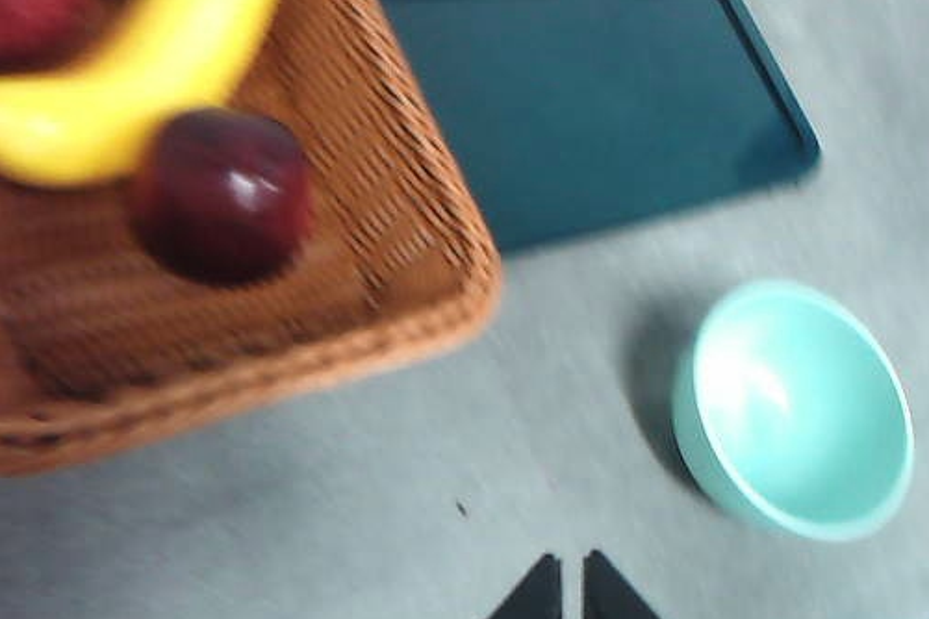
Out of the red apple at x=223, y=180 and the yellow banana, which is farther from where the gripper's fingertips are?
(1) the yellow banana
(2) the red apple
(1) the yellow banana
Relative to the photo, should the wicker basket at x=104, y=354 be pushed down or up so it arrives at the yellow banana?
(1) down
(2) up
(2) up
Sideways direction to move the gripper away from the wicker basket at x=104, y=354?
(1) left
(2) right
(2) right
